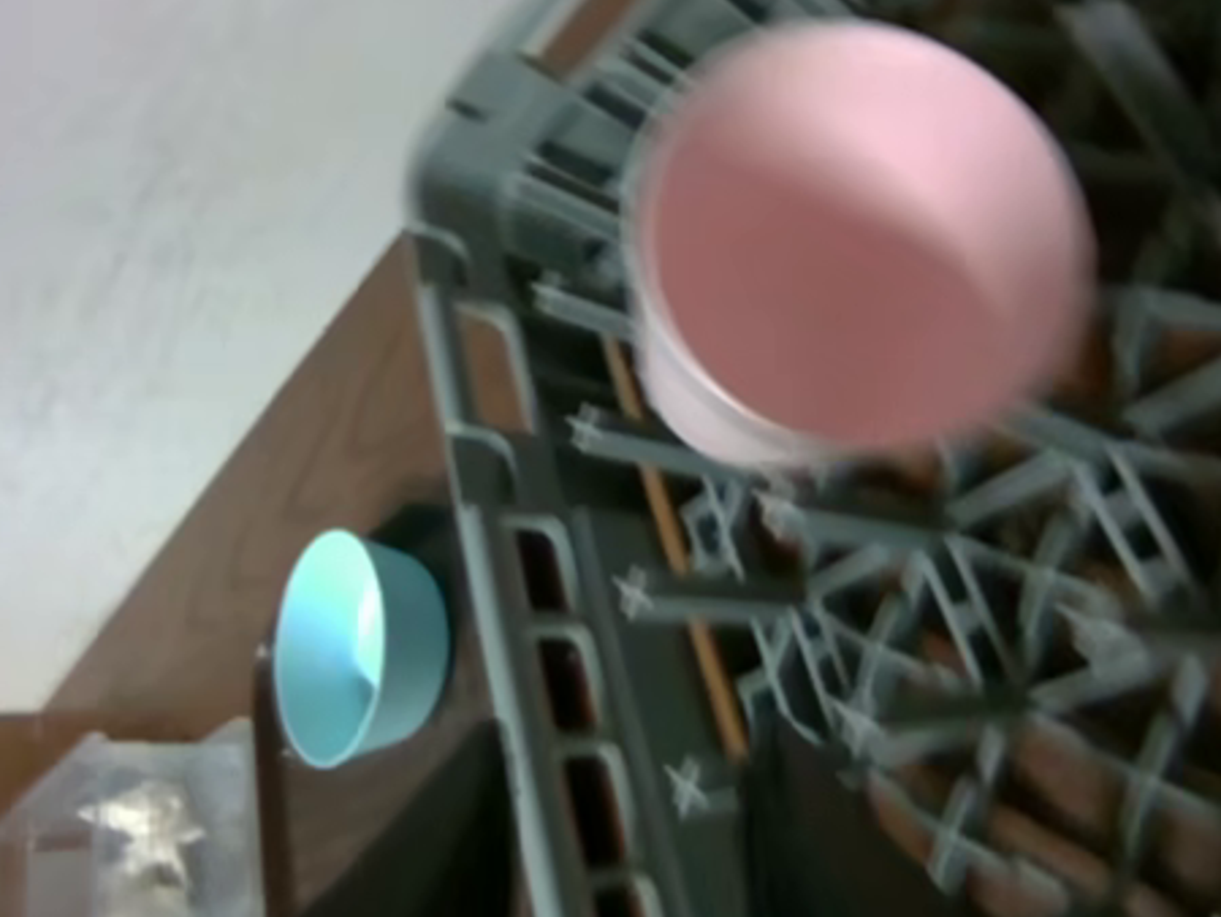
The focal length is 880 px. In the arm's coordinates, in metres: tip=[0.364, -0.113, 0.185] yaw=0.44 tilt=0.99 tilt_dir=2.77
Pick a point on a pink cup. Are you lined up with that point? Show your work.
Pink cup: at (864, 240)
Spot straight below the gripper: (1143, 725)
Error right in the picture ≈ -0.003 m
Error up in the picture ≈ 0.090 m
Picture right, in the arm's axes = (cos(yaw), sin(yaw)) = (cos(0.44), sin(0.44)) = (0.905, 0.426)
Picture up, in the arm's axes = (-sin(yaw), cos(yaw)) = (-0.426, 0.905)
Move = error right * picture right + error up * picture up = -0.003 * (0.905, 0.426) + 0.090 * (-0.426, 0.905) = (-0.041, 0.080) m
Target = tip + move = (0.364, -0.113) + (-0.041, 0.080) = (0.323, -0.033) m
Distance to move = sqrt((-0.041)^2 + 0.080^2) = 0.090 m
Lined up (within 0.02 m)? 0.090 >= 0.02, so no
